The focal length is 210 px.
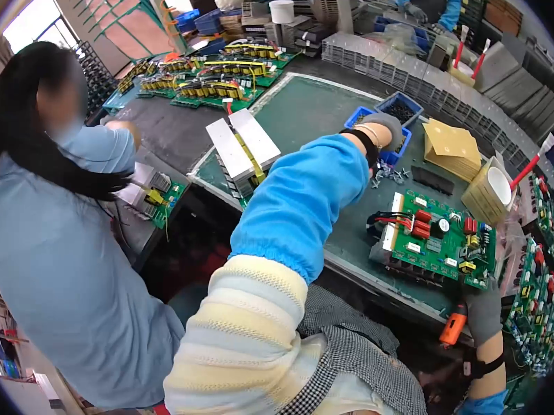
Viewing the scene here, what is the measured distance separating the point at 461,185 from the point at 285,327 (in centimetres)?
54.0

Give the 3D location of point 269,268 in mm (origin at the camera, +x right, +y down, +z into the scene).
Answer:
(-6, 53, 180)

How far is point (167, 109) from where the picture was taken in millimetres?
675

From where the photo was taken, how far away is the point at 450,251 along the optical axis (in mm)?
257

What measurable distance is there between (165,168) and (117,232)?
0.788 feet

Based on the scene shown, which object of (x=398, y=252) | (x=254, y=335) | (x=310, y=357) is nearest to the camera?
(x=254, y=335)

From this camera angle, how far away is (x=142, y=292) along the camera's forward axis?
32.8 centimetres

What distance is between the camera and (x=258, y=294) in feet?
0.533

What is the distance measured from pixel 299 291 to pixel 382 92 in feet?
2.148

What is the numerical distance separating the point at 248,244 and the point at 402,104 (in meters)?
0.571

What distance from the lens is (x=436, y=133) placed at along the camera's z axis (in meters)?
0.384

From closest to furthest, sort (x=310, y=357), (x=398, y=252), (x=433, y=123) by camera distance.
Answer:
(x=310, y=357), (x=398, y=252), (x=433, y=123)

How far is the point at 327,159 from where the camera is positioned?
0.245 metres

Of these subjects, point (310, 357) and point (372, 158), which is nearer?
point (310, 357)

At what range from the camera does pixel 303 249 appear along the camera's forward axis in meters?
0.202

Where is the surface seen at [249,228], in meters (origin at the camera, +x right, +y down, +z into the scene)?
(-0.027, 0.021, 0.212)

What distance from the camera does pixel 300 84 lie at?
602mm

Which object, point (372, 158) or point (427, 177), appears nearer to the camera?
point (372, 158)

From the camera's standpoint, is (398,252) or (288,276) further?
(398,252)

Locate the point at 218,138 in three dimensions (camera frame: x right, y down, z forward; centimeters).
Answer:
(-12.3, -14.5, 41.8)

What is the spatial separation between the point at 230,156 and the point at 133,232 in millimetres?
360

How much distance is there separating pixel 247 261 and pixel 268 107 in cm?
51.0

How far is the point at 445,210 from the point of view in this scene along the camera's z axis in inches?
11.24
